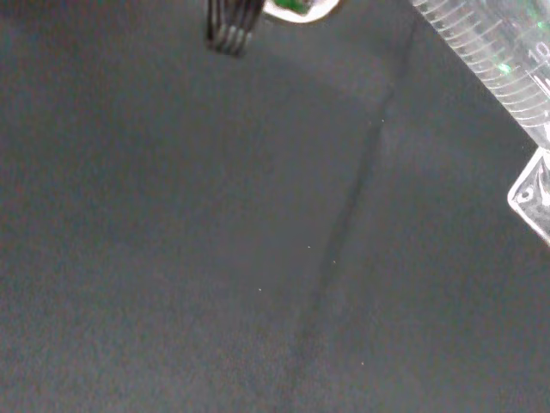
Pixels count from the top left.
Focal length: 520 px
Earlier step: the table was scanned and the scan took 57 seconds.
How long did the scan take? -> 57 seconds
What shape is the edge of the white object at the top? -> Curved, like part of a circle
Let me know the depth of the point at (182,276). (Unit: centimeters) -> 27.7 cm.
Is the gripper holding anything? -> No, nothing is seen being held by a gripper in this photo.
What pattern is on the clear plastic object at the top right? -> Parallel ridges
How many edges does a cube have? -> A cube has 12 edges.
